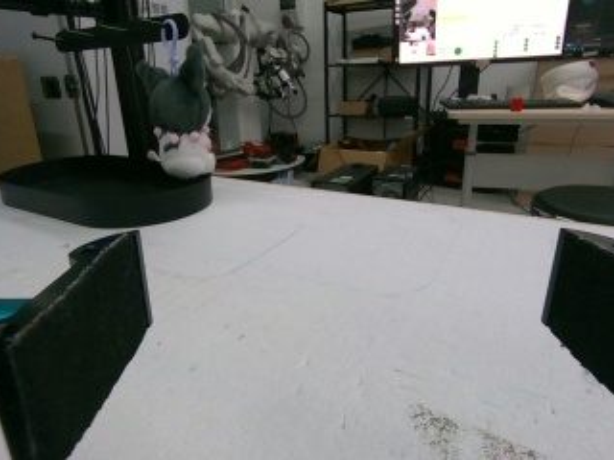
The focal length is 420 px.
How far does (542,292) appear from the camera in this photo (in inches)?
10.37

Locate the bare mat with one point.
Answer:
(327, 288)

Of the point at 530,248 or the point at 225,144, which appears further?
the point at 225,144

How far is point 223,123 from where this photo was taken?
10.031 ft

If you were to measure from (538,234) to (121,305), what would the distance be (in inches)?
14.07

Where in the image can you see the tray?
[100,196]

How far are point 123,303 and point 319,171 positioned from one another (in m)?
2.737

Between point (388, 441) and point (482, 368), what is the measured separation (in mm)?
66

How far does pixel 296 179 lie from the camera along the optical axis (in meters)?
3.066

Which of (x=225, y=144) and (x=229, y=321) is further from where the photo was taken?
(x=225, y=144)

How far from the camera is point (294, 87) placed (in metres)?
2.961

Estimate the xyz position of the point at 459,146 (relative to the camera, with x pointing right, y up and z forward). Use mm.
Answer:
(984, 539, 2701)

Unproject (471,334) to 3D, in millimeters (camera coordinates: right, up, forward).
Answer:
(88, -56, 225)

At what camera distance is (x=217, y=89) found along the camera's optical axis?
9.062 feet

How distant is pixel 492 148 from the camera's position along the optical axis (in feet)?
8.454

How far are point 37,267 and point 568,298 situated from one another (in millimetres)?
352

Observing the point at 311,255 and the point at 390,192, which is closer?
the point at 311,255

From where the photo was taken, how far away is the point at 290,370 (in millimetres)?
201

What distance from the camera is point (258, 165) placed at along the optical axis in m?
3.023

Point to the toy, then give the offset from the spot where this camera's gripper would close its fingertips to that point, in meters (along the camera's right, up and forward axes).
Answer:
(179, 119), offset (-0.146, 0.126, 0.337)
